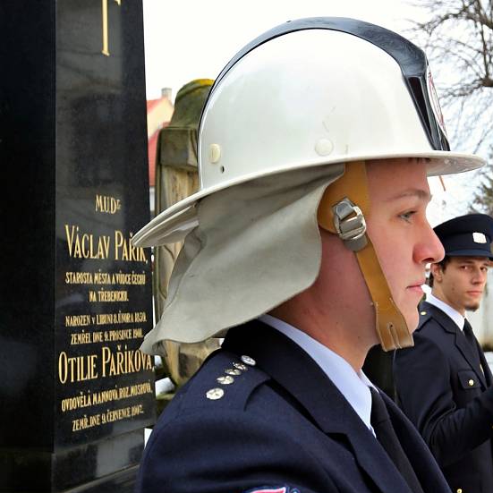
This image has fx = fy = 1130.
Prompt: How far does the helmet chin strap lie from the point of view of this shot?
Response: ~110.6 cm

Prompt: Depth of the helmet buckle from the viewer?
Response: ~109.9 cm

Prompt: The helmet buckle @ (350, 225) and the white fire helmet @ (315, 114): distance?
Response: ~12.2 cm

